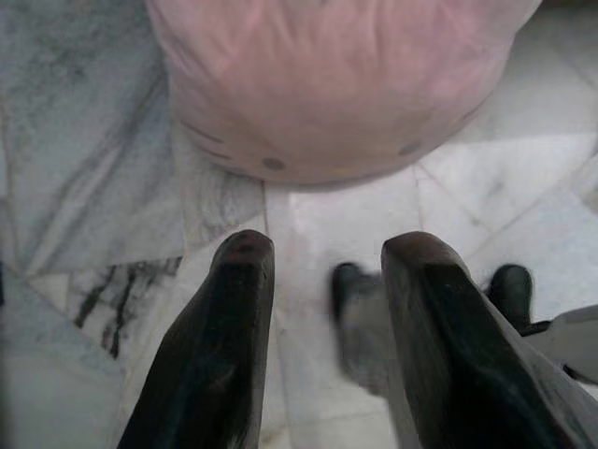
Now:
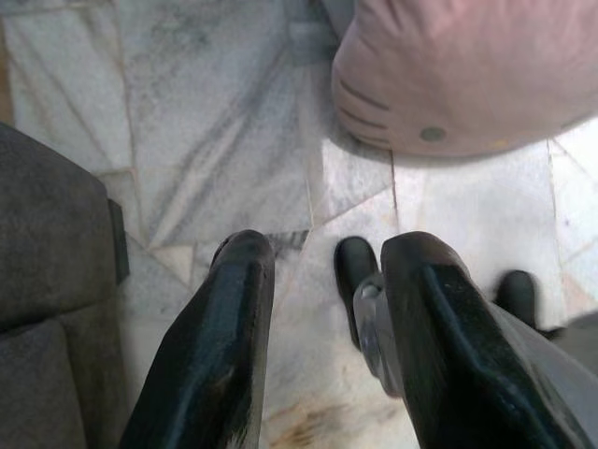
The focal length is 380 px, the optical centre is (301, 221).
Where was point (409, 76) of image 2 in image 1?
[216, 112]
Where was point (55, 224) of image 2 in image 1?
out of view
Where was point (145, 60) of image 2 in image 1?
[22, 92]
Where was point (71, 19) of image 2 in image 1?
out of view
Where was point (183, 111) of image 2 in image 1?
[60, 142]
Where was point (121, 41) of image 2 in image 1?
out of view
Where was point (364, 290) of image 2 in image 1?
hidden
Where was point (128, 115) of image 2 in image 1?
[5, 146]
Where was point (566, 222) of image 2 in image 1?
hidden
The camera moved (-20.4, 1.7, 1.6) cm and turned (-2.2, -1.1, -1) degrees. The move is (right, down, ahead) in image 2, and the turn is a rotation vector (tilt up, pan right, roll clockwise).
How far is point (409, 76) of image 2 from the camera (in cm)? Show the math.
Match in image 1: (216, 112)
Lens distortion: small
Without the rotation = (216, 112) rotated by (2.2, 1.1, 1) degrees = (225, 95)
Disparity in x = 225 − 409 = -184 px
Pixels from centre = 225 − 301 = -76 px
Depth = (focal length × move right − pixels from centre × move ahead) / disparity = (380 × (-20.4) − (-76) × 1.6) / (-184) = (-7752 − (-121.6)) / (-184) = -7630.4 / (-184) = 41.5 cm
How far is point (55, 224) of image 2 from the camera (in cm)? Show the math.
Match in image 1: out of view, so can't triangulate
Estimated depth ≈ 38.8 cm
